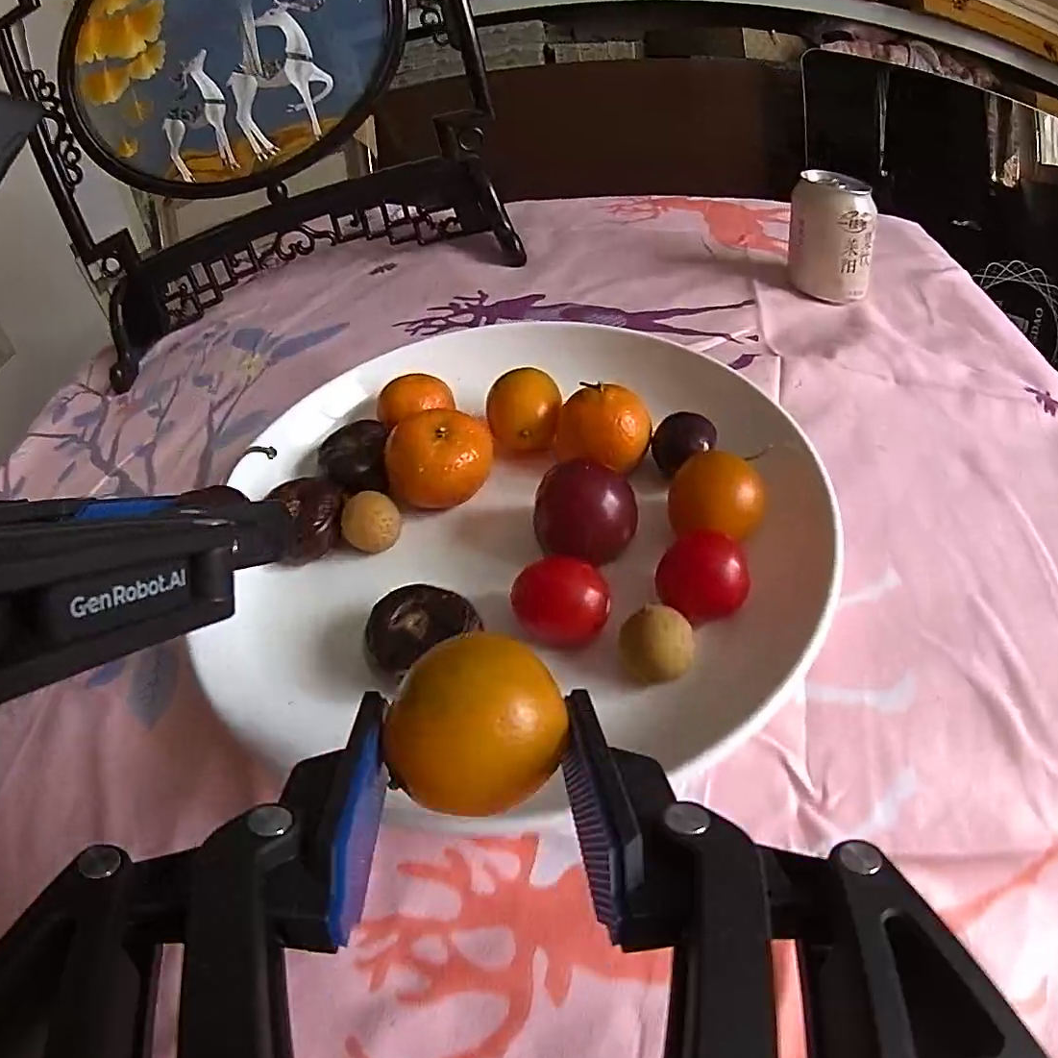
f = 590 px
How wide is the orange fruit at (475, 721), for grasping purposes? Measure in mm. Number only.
37

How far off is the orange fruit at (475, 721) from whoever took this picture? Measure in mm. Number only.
105

